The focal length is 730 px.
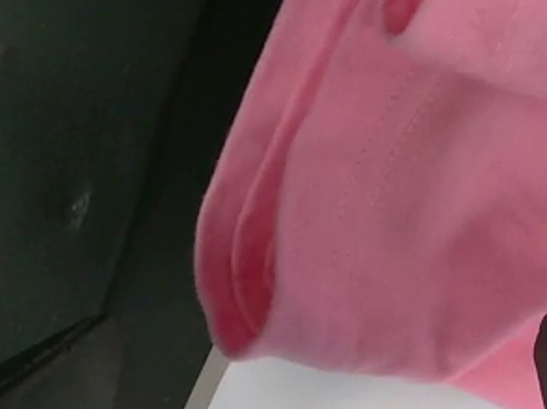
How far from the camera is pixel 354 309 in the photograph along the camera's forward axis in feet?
0.441

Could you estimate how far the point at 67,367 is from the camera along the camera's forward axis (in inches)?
4.76

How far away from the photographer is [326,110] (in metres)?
0.127

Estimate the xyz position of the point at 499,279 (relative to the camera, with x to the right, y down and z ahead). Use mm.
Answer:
(43, 14, 136)

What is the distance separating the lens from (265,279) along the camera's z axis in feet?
0.450

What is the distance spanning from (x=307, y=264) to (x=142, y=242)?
0.128ft

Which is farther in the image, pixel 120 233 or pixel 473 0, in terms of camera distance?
pixel 120 233

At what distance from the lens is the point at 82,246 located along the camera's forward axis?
0.486 ft

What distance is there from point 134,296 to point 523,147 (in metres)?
0.086

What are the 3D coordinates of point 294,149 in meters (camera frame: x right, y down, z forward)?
(0.004, -0.009, 0.129)

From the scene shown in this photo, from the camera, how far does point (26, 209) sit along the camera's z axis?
0.141m

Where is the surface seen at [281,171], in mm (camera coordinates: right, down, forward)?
(2, -6, 131)

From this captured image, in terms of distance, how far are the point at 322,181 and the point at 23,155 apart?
0.054 meters

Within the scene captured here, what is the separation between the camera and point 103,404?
14.1 centimetres

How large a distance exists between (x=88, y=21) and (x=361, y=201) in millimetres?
55

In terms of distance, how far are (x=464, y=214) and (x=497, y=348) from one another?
29 mm

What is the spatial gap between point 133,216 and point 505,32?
0.078 meters

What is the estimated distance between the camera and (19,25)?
125 mm

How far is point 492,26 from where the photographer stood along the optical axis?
11.6cm
